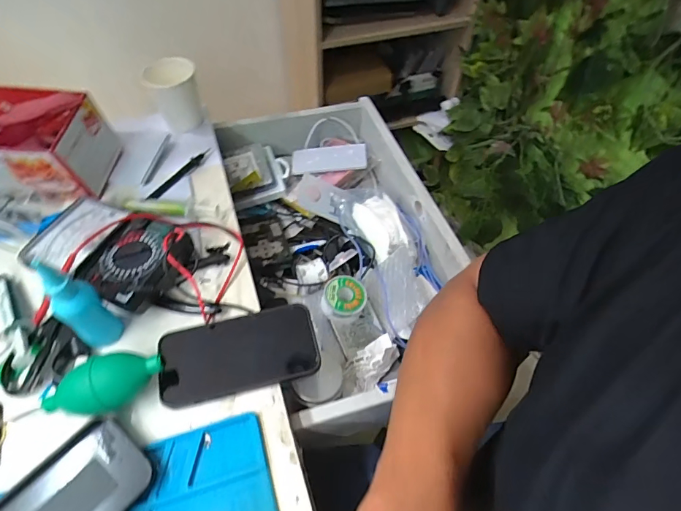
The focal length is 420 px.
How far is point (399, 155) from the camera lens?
624 mm

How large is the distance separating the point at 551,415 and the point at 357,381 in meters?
0.270

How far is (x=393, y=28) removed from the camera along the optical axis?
96.5cm

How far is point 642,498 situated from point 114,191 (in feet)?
1.913

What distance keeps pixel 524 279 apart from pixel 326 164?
40.7 cm

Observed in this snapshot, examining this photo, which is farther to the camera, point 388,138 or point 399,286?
point 388,138

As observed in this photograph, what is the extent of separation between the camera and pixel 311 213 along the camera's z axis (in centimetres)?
62.2

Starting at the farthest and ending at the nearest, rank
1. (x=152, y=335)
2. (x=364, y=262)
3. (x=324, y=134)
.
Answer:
(x=324, y=134) → (x=364, y=262) → (x=152, y=335)

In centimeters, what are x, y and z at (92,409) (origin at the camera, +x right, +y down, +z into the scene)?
(-21.2, 13.1, 36.1)

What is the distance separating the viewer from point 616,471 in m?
0.218

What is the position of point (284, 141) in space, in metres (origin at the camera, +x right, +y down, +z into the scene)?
(-0.095, -0.193, 0.719)

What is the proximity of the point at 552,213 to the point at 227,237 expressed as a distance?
0.682m

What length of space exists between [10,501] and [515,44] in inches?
42.31

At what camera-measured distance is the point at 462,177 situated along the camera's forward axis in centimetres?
113.5

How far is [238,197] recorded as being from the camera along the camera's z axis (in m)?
0.633

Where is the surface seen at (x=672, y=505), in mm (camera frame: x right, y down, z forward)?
(150, 113, 193)

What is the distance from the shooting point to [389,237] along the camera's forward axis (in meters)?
0.579

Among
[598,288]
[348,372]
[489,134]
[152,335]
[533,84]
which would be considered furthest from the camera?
[489,134]

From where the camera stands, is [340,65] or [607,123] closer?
[607,123]

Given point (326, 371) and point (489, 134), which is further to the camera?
point (489, 134)

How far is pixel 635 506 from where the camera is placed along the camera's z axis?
0.680ft

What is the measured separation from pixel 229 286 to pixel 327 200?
8.49 inches

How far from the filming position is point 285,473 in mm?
354
